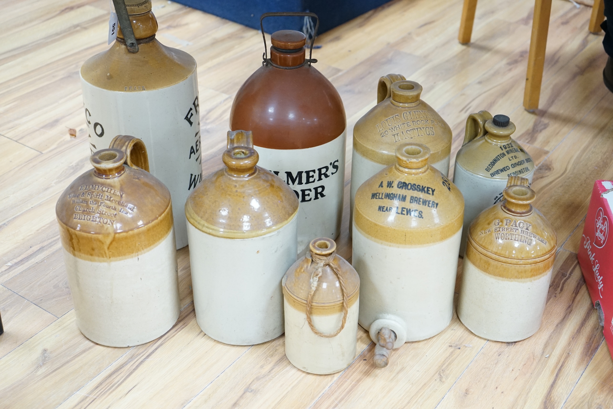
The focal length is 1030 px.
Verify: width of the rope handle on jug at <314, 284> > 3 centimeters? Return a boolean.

True

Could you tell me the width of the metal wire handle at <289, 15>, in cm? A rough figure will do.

12 centimeters

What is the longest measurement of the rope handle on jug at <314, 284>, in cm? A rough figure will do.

15 centimeters

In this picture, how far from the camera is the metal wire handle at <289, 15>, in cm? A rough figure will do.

216 centimeters

